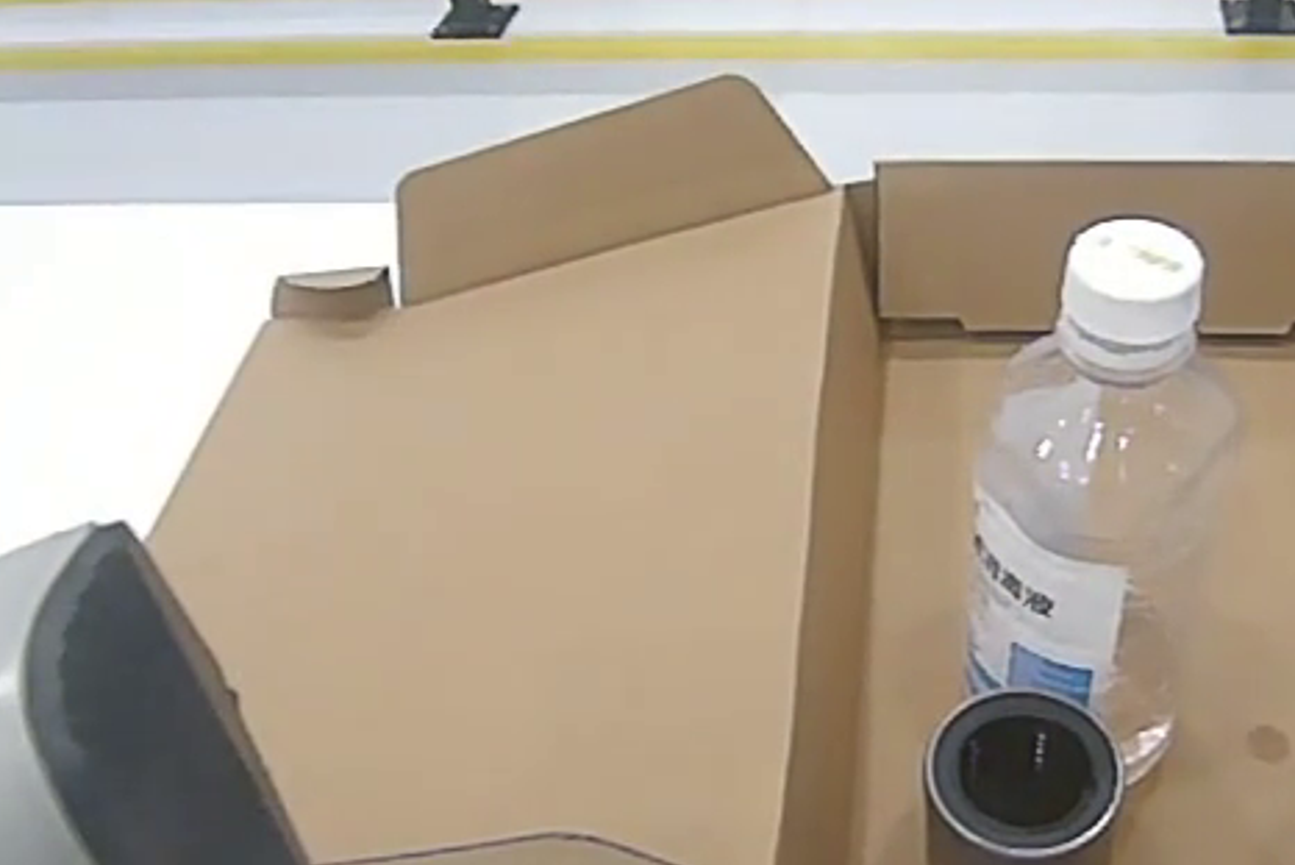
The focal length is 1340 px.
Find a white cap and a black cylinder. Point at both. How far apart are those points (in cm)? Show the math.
White cap: at (1132, 276), depth: about 28.9 cm
Black cylinder: at (1021, 766), depth: about 35.2 cm
Gap across the image: about 11.8 cm
Depth gap = 35.2 - 28.9 = 6.3 cm
Total distance = sqrt(gap across the image^2 + depth gap^2) = sqrt(11.8^2 + 6.3^2) = 13.4 cm
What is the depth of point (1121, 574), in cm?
32.5
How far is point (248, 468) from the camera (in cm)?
52.1
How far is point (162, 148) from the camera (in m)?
2.282
